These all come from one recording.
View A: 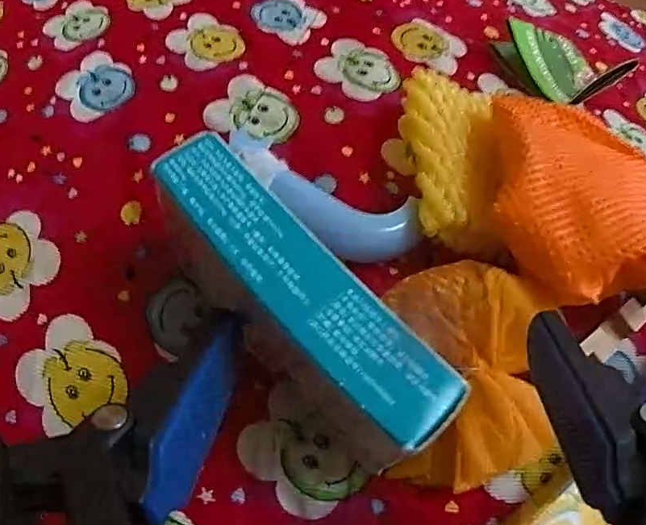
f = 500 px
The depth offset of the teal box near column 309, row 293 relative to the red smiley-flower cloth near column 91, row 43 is -99 mm.
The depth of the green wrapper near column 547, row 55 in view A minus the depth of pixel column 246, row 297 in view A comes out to 111 mm.
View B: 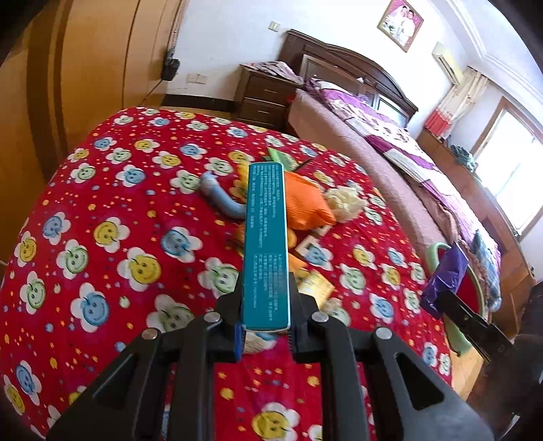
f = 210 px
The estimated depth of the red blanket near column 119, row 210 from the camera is 175 mm.
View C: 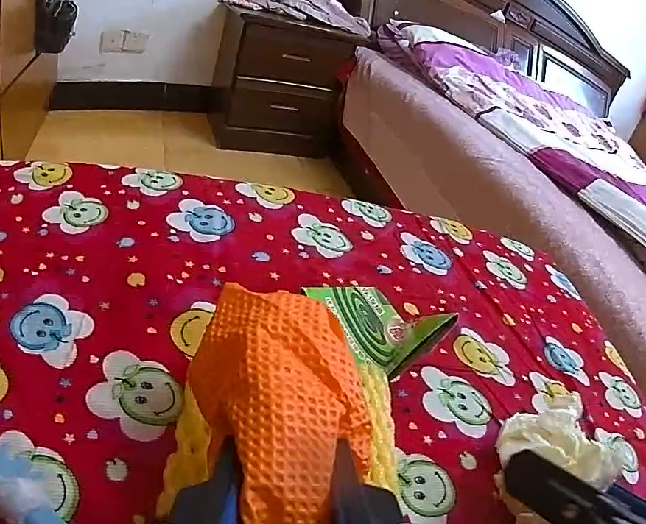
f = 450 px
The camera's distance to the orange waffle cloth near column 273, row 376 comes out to 107 mm.
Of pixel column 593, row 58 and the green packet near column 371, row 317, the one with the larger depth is pixel column 593, row 58.
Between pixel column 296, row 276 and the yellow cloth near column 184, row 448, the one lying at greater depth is pixel column 296, row 276.
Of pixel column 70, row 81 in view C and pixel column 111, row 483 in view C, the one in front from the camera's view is pixel column 111, row 483 in view C.
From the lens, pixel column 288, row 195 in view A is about 153 mm away.
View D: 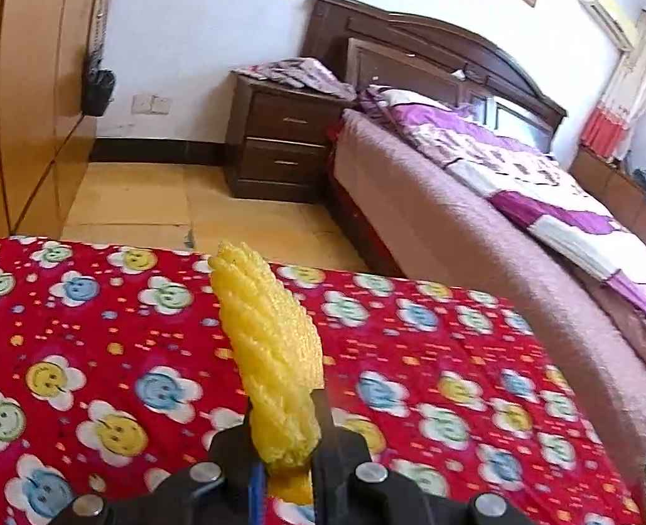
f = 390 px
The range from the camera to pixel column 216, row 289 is 109 mm.
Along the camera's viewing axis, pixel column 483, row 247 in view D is 940 mm out.
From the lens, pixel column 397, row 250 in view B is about 286 mm away.
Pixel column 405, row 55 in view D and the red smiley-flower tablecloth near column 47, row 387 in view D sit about 2032 mm from each other.
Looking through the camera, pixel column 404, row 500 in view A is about 129 mm away.
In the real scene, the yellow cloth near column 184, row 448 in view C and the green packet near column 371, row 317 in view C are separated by 118 mm, point to point.
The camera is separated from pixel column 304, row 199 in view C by 304 mm.
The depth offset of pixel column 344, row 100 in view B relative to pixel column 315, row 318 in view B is 1317 mm.
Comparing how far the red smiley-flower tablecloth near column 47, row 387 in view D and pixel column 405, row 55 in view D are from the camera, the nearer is the red smiley-flower tablecloth near column 47, row 387 in view D.
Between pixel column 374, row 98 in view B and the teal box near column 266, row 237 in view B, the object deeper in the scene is pixel column 374, row 98 in view B.
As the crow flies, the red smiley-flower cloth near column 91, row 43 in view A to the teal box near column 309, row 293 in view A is 185 mm.
